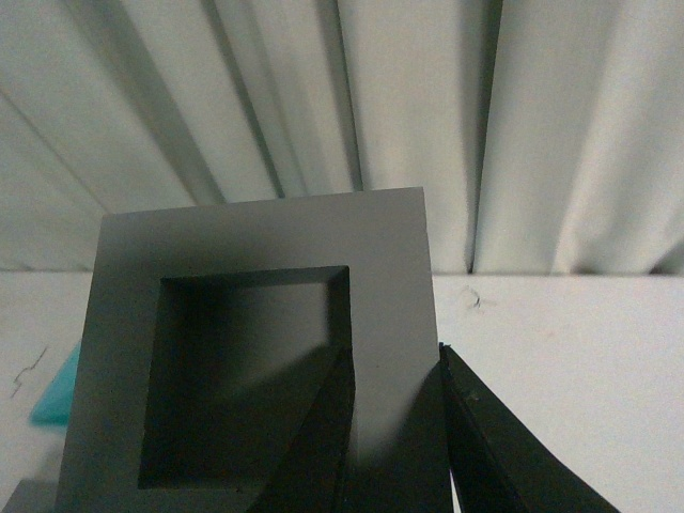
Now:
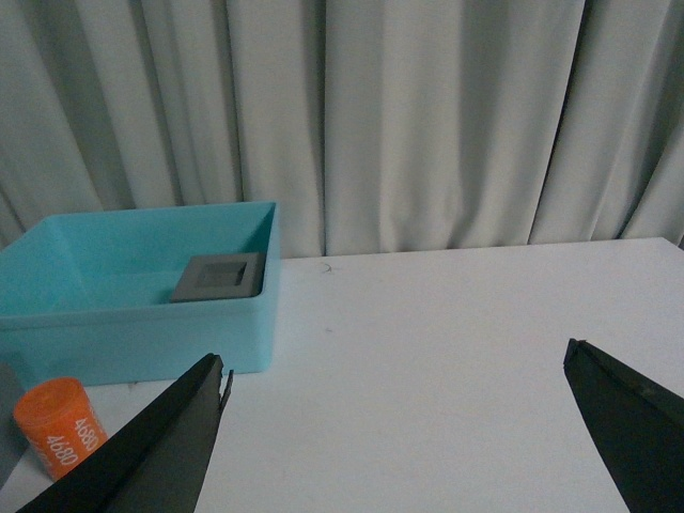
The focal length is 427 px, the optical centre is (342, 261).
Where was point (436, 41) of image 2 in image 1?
out of view
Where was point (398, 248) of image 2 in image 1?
[577, 269]
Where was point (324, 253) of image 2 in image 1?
[470, 270]
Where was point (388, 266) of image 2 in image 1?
[563, 303]
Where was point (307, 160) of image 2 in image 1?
[455, 168]
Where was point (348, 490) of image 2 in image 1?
out of view
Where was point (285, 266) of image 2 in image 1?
hidden
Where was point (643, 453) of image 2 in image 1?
on the gripper
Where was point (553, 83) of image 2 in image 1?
out of view
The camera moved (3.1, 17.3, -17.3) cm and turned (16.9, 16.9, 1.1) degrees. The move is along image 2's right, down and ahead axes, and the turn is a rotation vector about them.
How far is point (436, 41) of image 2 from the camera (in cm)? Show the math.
In image 1: out of view, so can't triangulate
Depth ≈ 51.0 cm
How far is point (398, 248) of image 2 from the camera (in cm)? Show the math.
In image 1: (577, 269)
Lens distortion: small
Corrected for the turn = (577, 269) rotated by (-16.9, -16.9, -1.1) degrees = (440, 389)
Disparity in y = 389 - 248 = 141 px
Pixels from centre = 389 - 261 = 128 px
Depth = (focal length * move down - pixels from centre * move ahead) / disparity = (427 * 17.3 - 128 * (-17.3)) / 141 = (7387.1 - (-2214.4)) / 141 = 9601.5 / 141 = 68.1 cm
